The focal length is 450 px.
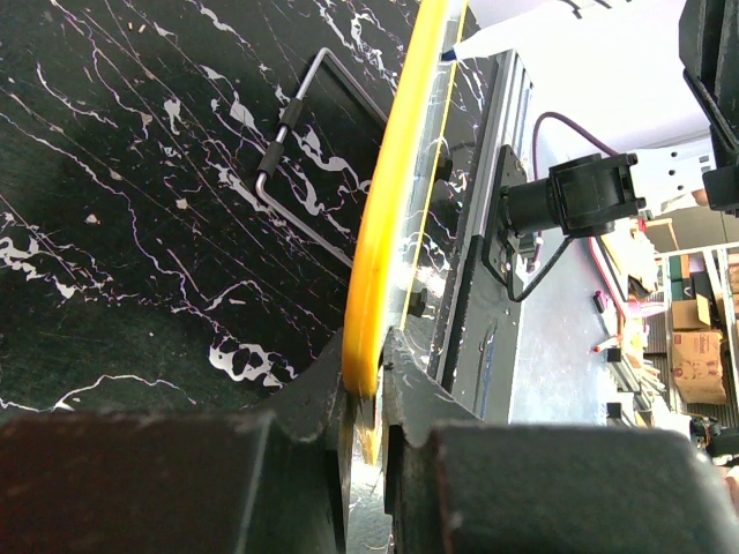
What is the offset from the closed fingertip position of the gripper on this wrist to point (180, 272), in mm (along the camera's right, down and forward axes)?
(-104, -24, 101)

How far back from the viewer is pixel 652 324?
141.97 inches

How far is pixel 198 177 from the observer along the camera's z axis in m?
0.266

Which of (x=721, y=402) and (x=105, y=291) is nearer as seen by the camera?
(x=105, y=291)

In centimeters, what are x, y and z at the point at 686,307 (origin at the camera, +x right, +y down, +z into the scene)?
(248.6, 20.9, 351.2)

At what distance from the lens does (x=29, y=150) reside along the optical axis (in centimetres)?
20.4

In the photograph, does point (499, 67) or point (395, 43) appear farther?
point (499, 67)

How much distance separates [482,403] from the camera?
0.473 metres

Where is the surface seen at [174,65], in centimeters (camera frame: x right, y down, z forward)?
(-11.7, -12.8, 26.5)

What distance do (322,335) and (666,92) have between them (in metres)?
0.745

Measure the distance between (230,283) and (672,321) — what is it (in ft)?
13.440

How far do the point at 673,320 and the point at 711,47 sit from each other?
13.352 feet

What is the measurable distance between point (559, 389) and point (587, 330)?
7.48 inches

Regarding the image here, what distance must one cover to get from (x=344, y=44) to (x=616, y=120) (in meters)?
0.620

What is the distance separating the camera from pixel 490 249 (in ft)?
1.677

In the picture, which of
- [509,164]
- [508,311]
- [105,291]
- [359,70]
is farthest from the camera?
[509,164]

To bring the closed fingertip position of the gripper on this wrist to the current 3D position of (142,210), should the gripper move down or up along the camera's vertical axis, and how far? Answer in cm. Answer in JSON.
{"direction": "up", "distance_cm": 5.7}

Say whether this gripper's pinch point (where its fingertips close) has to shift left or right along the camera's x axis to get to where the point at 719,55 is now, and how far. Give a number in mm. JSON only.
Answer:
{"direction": "right", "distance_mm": 128}

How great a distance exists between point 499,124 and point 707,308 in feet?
12.288

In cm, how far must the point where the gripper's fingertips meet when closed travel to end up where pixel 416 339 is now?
26.2

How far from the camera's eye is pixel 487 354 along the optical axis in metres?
0.498

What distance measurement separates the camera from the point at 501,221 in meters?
0.545

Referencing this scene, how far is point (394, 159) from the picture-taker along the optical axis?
7.9cm

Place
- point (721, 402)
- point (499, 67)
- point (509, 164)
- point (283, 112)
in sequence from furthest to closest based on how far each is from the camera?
point (721, 402) > point (499, 67) > point (509, 164) > point (283, 112)

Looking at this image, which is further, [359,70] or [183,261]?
[359,70]

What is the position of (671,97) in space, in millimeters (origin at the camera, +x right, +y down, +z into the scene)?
(498, -305, 738)

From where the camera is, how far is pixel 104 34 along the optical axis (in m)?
0.237
